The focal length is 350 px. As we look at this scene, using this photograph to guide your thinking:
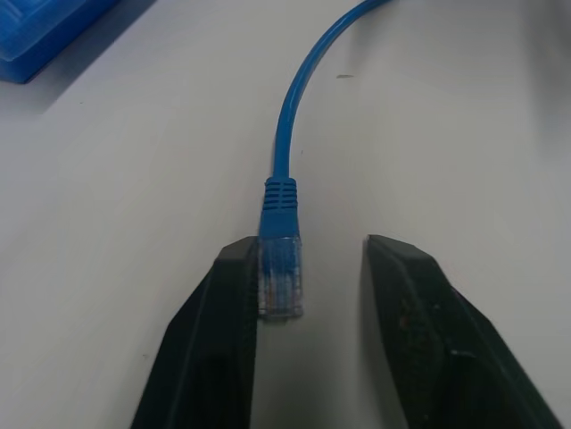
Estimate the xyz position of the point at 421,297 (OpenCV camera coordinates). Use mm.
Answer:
(28, 17, 71)

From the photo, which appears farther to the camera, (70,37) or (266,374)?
(70,37)

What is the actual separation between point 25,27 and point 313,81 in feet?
0.35

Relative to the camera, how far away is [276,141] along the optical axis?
117 mm

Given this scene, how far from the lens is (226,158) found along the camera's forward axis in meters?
0.12

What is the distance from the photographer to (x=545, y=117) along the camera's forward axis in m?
0.13

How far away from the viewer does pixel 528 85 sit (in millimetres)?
135

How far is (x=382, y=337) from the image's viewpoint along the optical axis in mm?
84

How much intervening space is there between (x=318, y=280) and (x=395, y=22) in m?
0.12

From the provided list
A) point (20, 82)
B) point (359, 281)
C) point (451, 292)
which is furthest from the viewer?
point (20, 82)

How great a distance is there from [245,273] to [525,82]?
132 mm

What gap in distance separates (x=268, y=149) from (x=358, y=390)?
76 mm

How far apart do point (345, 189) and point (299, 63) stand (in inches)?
2.43

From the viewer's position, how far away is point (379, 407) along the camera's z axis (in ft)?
0.26

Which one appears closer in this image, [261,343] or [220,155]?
[261,343]

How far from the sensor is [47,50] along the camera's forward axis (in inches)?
5.76

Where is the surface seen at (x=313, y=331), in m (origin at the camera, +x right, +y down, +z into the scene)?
(0.007, 0.029, 0.089)

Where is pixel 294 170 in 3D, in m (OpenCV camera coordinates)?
(0.003, -0.015, 0.114)

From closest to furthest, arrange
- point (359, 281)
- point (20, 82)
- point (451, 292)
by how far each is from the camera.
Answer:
point (451, 292) → point (359, 281) → point (20, 82)

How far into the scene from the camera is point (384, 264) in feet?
0.31

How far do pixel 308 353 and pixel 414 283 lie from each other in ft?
0.10

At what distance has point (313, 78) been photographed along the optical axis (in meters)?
0.14
